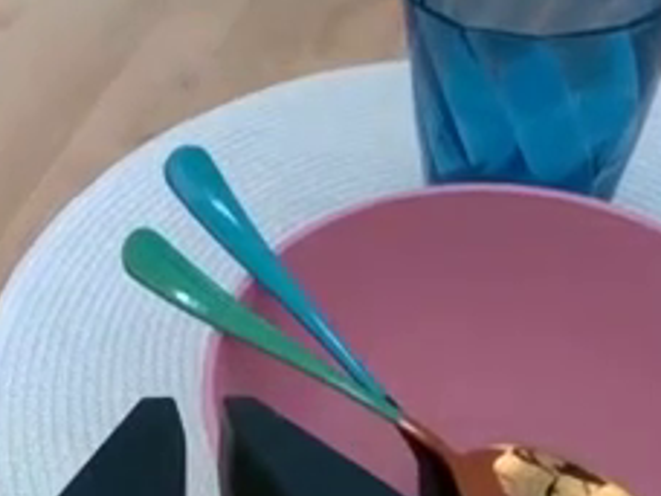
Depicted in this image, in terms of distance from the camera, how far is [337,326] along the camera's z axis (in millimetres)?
307

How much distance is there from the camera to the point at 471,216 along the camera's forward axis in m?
0.309

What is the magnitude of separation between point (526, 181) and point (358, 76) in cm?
17.0

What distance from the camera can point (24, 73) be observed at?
1.687ft

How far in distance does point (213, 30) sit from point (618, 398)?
321mm

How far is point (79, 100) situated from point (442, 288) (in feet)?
0.859

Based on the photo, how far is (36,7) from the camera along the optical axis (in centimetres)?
57.1

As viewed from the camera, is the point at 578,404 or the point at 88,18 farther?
the point at 88,18

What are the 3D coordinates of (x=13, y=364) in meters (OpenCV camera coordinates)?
(-0.124, 0.046, 0.354)

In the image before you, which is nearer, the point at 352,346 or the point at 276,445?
the point at 276,445

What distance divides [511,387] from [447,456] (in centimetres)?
4.1

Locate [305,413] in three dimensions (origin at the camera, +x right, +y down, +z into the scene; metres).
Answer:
(-0.008, 0.050, 0.291)

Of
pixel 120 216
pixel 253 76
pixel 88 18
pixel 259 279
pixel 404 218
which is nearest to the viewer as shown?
pixel 259 279

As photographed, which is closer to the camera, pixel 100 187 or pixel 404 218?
pixel 404 218

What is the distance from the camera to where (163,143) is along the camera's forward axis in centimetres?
45.6

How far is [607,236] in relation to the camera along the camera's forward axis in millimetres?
297

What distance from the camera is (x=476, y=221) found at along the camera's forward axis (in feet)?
1.013

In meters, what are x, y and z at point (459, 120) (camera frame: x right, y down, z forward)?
(0.041, -0.042, 0.332)

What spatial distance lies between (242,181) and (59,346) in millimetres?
119

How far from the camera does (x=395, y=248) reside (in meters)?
0.309

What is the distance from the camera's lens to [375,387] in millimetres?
285

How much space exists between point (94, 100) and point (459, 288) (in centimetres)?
25.9

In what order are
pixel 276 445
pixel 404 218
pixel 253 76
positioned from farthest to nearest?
pixel 253 76 > pixel 404 218 > pixel 276 445
